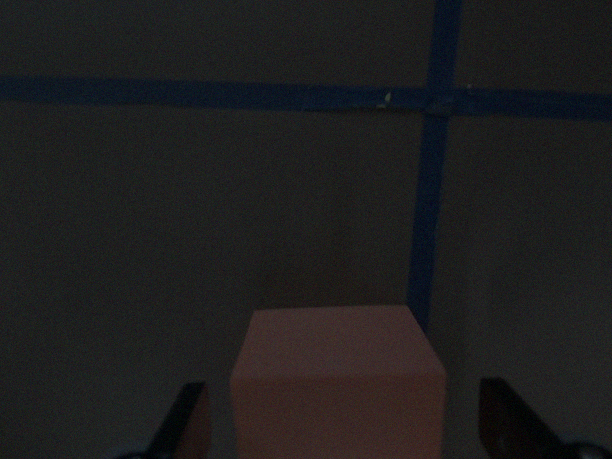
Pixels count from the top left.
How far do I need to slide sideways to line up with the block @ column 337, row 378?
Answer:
Left 4 mm
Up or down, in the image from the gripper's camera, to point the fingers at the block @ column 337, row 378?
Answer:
Up
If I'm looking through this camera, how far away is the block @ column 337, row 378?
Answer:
Approximately 120 mm
